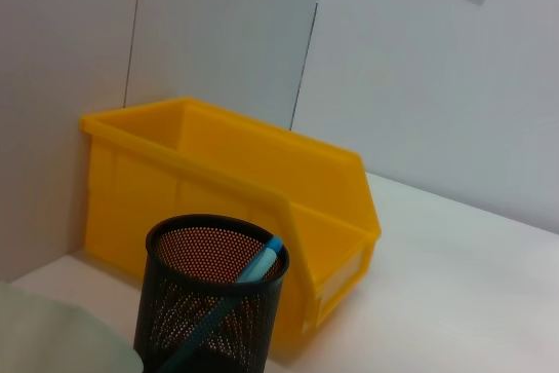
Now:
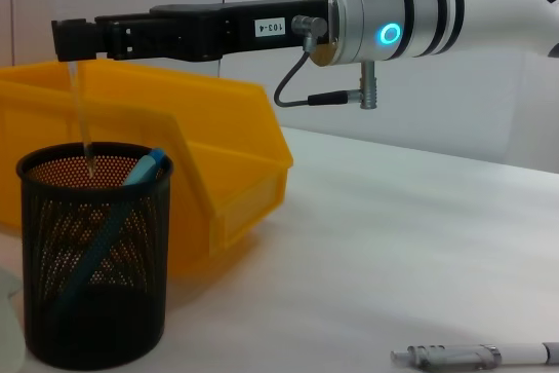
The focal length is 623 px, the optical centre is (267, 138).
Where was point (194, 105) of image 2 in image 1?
[288, 161]
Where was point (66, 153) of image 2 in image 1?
[183, 224]
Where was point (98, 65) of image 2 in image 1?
[199, 108]
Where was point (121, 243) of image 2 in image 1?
[236, 332]
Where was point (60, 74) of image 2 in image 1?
[163, 115]
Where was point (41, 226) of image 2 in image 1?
[164, 307]
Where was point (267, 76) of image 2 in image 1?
[345, 114]
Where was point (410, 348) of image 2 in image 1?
out of view
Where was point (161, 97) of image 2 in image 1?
[257, 148]
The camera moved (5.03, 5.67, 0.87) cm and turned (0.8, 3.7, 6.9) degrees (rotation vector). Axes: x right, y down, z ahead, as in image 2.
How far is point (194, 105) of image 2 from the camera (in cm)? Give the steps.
Match in image 1: (288, 161)
Lens distortion: small
Corrected for the turn = (288, 161) rotated by (-0.8, -3.7, -6.9) degrees = (251, 169)
Shift in y = 169 − 105 = 64 px
Pixels from centre = 169 − 138 = 31 px
Depth = (focal length × move down − pixels from centre × move ahead) ÷ shift = (623 × 5.67 − 31 × 0.87) ÷ 64 = (3532.41 − 26.97) ÷ 64 = 3505.44 ÷ 64 = 54.8 cm
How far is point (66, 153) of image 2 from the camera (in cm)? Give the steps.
Match in image 1: (183, 224)
Lens distortion: small
Corrected for the turn = (183, 224) rotated by (-0.8, -3.7, -6.9) degrees = (153, 246)
Shift in y = 246 − 153 = 93 px
Pixels from centre = 246 − 138 = 108 px
Depth = (focal length × move down − pixels from centre × move ahead) ÷ shift = (623 × 5.67 − 108 × 0.87) ÷ 93 = (3532.41 − 93.96) ÷ 93 = 3438.45 ÷ 93 = 37.0 cm
